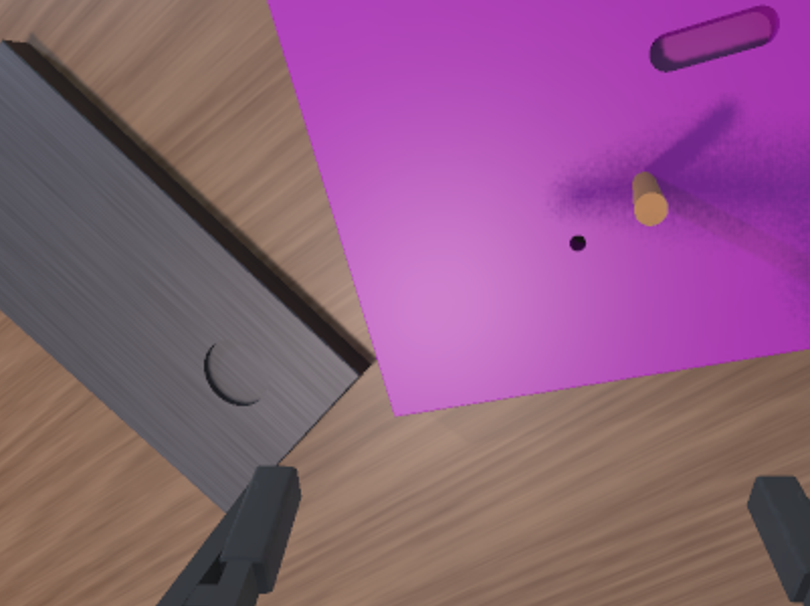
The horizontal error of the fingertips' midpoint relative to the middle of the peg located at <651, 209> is 0.05 m.
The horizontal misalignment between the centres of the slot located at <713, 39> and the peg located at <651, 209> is 0.04 m.
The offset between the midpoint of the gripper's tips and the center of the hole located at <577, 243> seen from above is 0.02 m.
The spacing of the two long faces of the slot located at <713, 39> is 0.01 m.
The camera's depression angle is 67°.
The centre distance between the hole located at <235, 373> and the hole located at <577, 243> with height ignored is 0.15 m.
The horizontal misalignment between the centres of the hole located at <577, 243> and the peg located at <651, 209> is 0.03 m.
